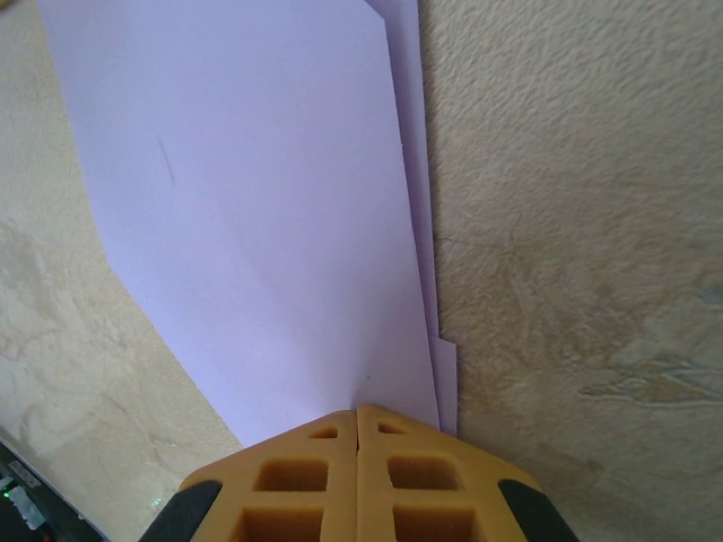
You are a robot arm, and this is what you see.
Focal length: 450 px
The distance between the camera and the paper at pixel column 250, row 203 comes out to 8.6cm.
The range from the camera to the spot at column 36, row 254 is 16.2cm.
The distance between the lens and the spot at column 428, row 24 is 5.6cm.
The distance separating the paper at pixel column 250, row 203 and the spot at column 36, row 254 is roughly 12.4cm.
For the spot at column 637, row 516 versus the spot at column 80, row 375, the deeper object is the spot at column 80, row 375.
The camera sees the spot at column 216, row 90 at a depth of 8.0cm.
